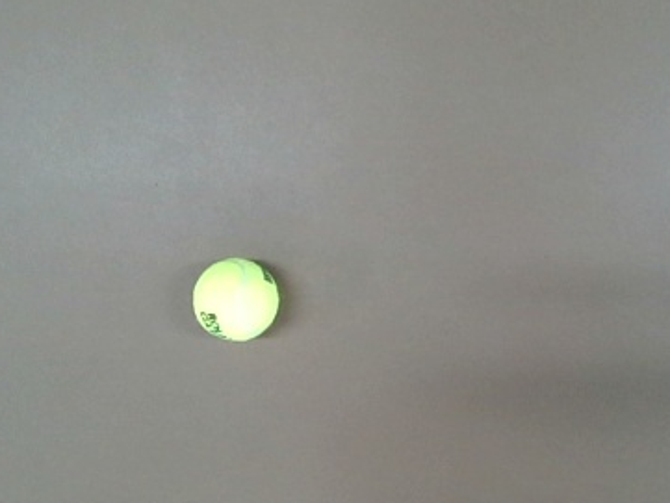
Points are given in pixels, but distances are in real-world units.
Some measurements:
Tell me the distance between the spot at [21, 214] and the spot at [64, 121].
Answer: about 0.087 meters
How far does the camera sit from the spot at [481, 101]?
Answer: about 0.605 meters
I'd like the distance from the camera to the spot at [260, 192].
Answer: about 0.623 meters
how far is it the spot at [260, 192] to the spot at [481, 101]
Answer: about 0.201 meters
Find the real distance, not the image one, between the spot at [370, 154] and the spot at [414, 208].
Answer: about 0.059 meters
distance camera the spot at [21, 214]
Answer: about 0.639 meters
